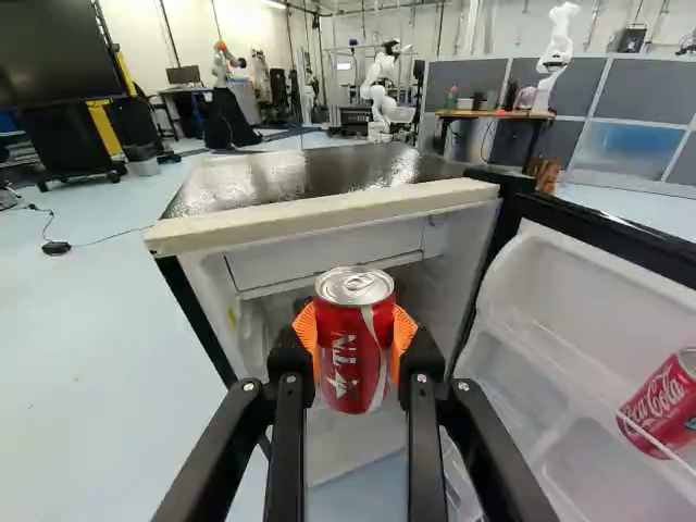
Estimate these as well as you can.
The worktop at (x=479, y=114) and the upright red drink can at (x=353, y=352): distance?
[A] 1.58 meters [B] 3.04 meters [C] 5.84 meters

B

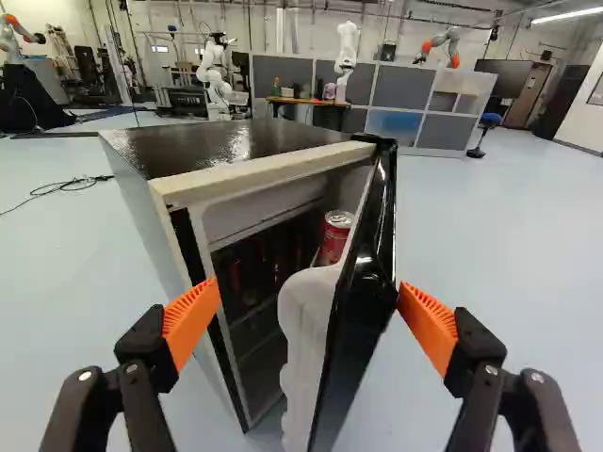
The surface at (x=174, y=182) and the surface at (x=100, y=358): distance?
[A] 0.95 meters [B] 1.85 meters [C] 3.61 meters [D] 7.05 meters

A

